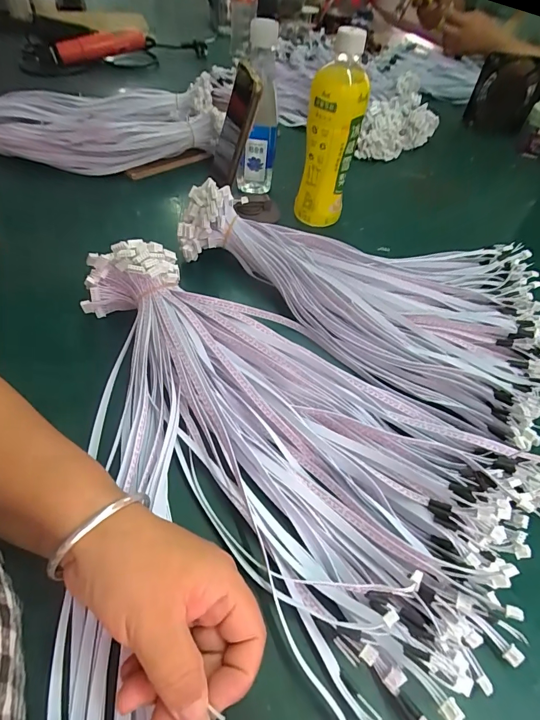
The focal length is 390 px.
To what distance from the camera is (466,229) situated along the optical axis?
2.300 ft

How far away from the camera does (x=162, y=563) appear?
196mm

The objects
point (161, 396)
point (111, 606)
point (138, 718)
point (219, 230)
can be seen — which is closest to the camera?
point (111, 606)

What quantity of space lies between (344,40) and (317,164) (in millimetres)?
119

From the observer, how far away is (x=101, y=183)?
599mm

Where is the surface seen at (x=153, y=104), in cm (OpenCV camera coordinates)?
(-20.5, -45.1, 68.4)

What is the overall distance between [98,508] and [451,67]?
1173 mm

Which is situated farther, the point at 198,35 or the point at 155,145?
the point at 198,35

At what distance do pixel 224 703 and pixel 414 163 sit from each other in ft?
2.54

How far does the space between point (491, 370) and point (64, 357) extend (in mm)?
405

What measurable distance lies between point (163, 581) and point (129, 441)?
0.419 feet

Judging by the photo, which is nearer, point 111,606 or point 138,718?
point 111,606

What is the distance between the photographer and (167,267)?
373mm

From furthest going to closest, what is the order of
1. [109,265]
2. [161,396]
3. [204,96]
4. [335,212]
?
[204,96]
[335,212]
[109,265]
[161,396]

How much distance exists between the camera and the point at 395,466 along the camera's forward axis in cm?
28.8

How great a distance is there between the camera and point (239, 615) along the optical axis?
0.20m

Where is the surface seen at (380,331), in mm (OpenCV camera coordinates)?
(112, -29, 394)

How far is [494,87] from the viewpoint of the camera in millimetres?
723

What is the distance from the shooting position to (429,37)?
0.97m

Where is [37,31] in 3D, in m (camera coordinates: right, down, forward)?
(-0.598, -0.845, 0.996)

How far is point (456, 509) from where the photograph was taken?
25.8 cm

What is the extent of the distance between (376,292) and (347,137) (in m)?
0.18
